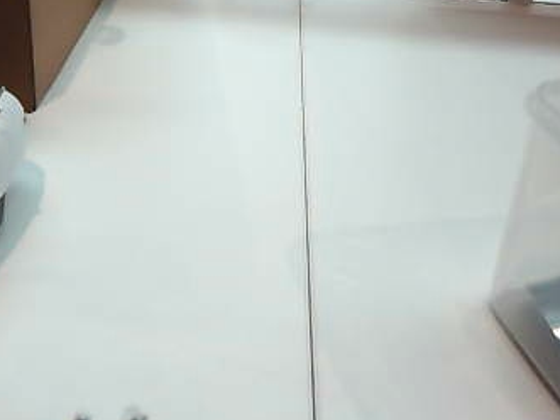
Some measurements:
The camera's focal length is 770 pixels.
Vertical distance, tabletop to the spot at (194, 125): 0 mm
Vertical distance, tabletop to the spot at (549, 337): 21 mm
